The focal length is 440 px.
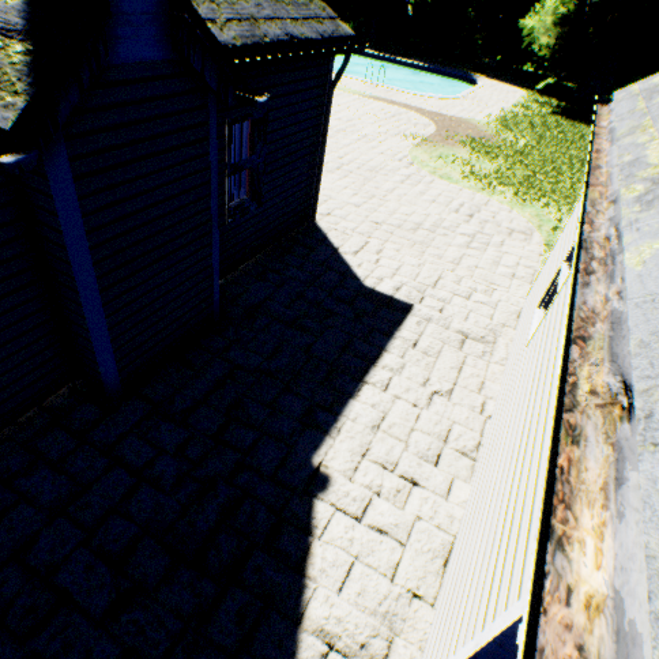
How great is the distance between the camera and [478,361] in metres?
6.87

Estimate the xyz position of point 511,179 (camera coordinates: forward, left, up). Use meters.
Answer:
(14.12, -5.81, 4.80)

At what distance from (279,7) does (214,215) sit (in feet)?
10.9

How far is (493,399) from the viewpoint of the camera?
627 cm

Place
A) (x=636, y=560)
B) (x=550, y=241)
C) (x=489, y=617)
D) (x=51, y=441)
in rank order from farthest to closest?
(x=550, y=241), (x=51, y=441), (x=489, y=617), (x=636, y=560)

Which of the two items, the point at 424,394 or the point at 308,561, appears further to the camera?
the point at 424,394

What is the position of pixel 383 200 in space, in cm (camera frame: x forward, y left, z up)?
(1123, -137, 328)

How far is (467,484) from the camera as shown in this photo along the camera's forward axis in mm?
5114

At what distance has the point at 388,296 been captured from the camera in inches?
311

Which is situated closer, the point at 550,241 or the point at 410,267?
the point at 410,267

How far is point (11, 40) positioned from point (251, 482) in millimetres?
4328

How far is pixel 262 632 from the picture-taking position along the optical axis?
3.67 metres

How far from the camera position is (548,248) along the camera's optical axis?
10.5m

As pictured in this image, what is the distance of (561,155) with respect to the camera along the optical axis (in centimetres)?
1702

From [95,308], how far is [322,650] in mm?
3823

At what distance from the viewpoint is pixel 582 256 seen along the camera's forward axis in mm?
2655

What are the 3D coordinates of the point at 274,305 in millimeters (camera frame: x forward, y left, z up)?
(7181, 911, 387)

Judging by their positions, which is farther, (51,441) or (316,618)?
(51,441)

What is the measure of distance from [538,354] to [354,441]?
231 cm

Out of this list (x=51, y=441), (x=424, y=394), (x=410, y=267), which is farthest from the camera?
(x=410, y=267)

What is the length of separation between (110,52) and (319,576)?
16.1ft

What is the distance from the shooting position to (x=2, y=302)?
164 inches

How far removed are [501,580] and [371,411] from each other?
318 centimetres
